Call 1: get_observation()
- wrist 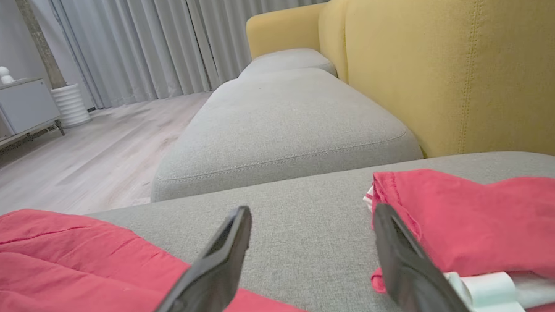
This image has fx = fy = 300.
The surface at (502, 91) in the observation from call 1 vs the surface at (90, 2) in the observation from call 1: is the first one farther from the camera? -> No
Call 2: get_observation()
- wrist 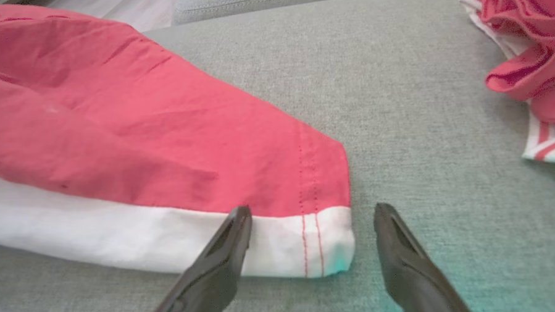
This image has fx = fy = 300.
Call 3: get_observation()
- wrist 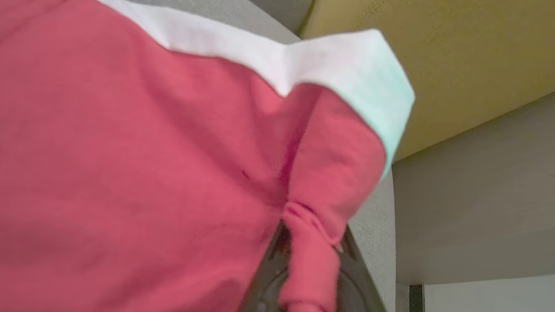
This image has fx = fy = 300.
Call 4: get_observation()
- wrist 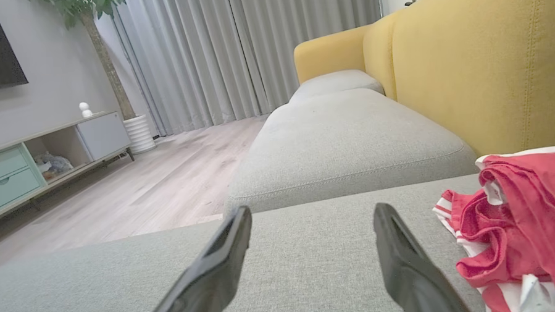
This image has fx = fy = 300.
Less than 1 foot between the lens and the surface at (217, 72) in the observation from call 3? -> Yes
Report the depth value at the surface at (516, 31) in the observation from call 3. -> Somewhere near 1.1 feet.
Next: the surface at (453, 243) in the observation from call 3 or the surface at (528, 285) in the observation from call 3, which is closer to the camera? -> I'd say the surface at (453, 243) in the observation from call 3.
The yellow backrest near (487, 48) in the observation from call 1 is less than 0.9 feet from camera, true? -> No
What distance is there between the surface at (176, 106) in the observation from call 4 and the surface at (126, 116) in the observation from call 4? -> 2.3 feet
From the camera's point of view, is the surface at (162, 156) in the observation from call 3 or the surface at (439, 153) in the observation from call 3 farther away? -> It would be the surface at (439, 153) in the observation from call 3.
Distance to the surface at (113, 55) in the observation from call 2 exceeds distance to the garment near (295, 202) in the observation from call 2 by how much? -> 0.3 feet farther.
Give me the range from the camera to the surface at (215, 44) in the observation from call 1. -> Somewhere near 11.4 feet.
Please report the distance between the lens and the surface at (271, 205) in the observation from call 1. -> 1.1 feet, roughly.
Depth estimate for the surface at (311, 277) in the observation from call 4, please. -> It's roughly 0.9 feet from the lens.
